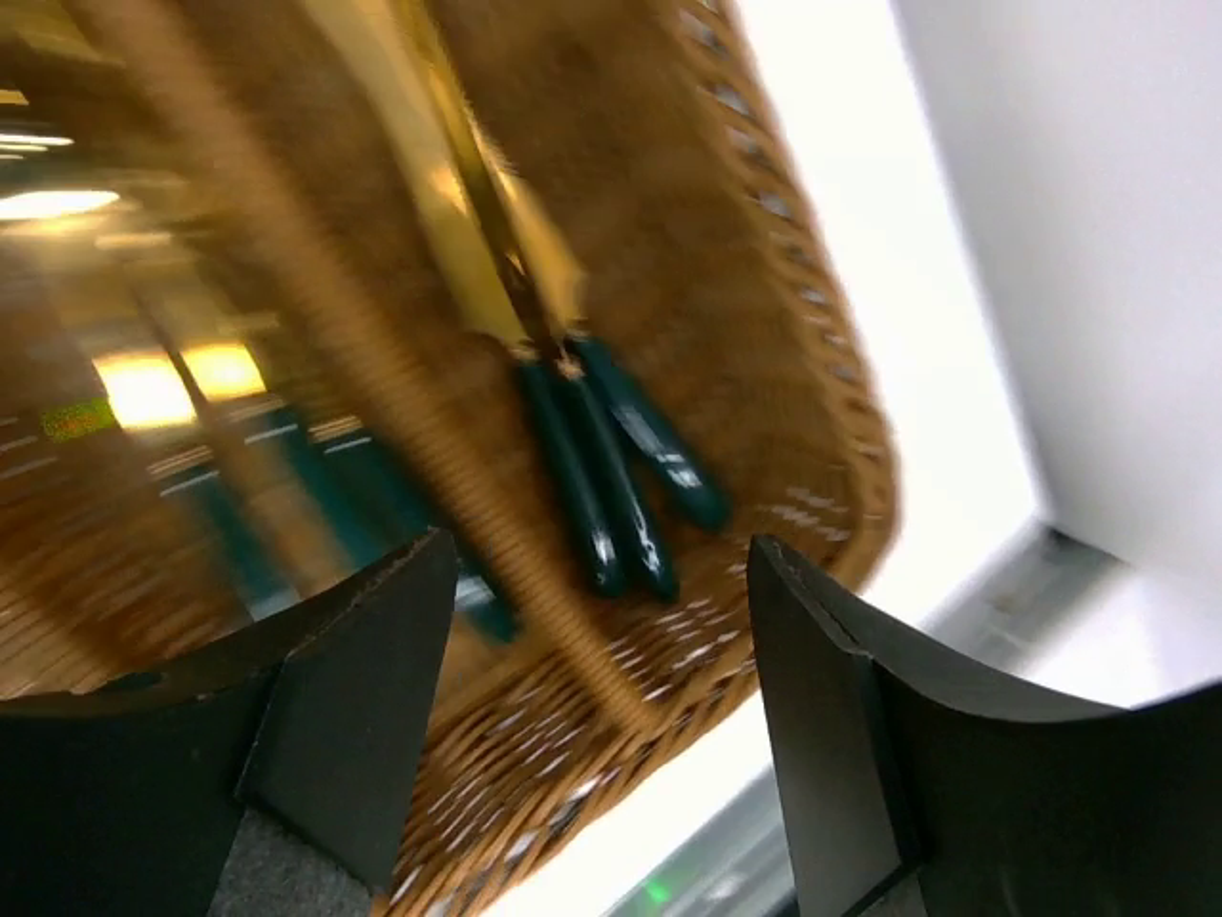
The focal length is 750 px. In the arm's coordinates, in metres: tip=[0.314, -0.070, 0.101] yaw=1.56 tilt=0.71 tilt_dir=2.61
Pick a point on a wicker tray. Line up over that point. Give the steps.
Wicker tray: at (625, 106)
Where the gripper would land: (498, 445)
Offset right in the picture ≈ 0.034 m
Offset up in the picture ≈ 0.093 m
Picture right, in the arm's axes = (cos(yaw), sin(yaw)) = (cos(1.56), sin(1.56)) = (0.011, 1.000)
Picture up, in the arm's axes = (-sin(yaw), cos(yaw)) = (-1.000, 0.011)
Move = offset right · picture right + offset up · picture up = 0.034 · (0.011, 1.000) + 0.093 · (-1.000, 0.011) = (-0.093, 0.035) m
New position = tip + move = (0.314, -0.070) + (-0.093, 0.035) = (0.221, -0.035) m
Distance to move = √((-0.093)² + 0.035²) = 0.099 m
Lined up to begin with (within 0.02 m)? 0.099 ≥ 0.02, so no
